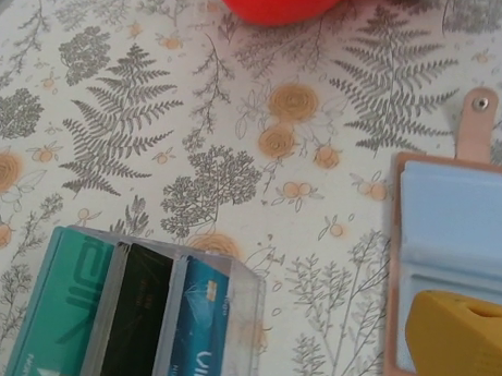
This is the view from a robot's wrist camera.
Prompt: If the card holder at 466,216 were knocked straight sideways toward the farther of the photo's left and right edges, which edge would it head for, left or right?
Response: left

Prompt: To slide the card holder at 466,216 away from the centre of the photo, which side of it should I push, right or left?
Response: left

